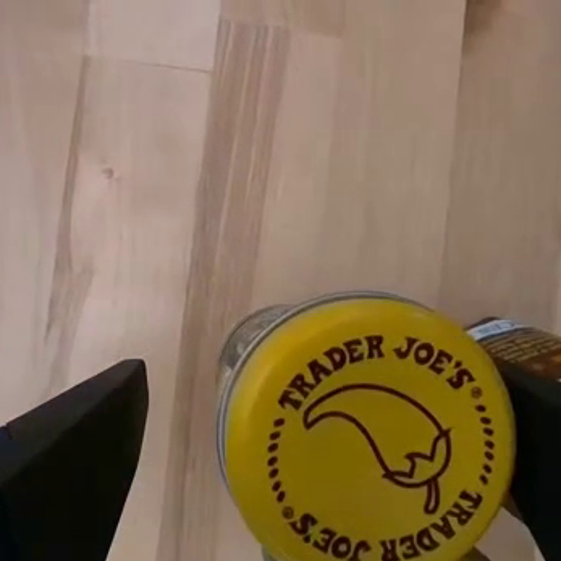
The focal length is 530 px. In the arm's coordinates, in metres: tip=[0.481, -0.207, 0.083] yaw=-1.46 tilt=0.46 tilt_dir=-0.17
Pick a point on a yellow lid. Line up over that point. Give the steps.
Yellow lid: pixel (369, 426)
Where the gripper would land: (304, 387)
Error right in the image ~ 0.005 m
Error up in the image ~ -0.004 m
Image right, in the arm's axes = (cos(yaw), sin(yaw)) = (cos(-1.46), sin(-1.46)) = (0.111, -0.994)
Image up, in the arm's axes = (-sin(yaw), cos(yaw)) = (0.994, 0.111)
Move = error right * image right + error up * image up = 0.005 * (0.111, -0.994) + (-0.004) * (0.994, 0.111) = (-0.003, -0.005) m
Target = tip + move = (0.481, -0.207) + (-0.003, -0.005) = (0.478, -0.212) m
Length of the move = sqrt((-0.003)**2 + (-0.005)**2) = 0.006 m
Lined up already (within 0.02 m)? 0.006 < 0.02, so yes
